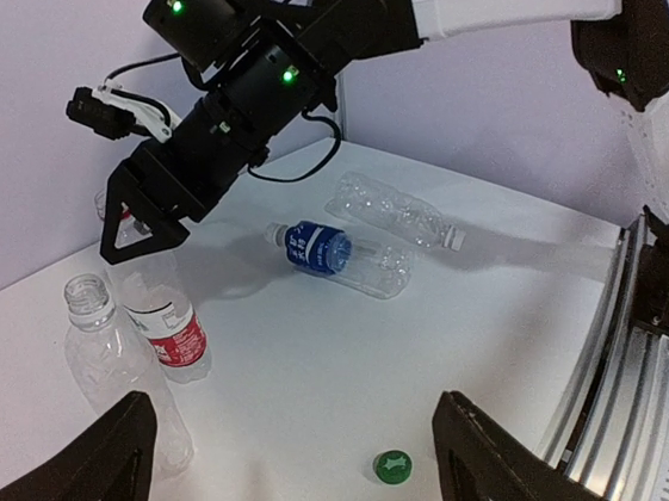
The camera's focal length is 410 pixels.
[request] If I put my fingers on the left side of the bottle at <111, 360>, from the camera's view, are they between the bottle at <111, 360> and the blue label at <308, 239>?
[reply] No.
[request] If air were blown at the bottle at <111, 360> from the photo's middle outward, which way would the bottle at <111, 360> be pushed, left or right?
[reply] Left.
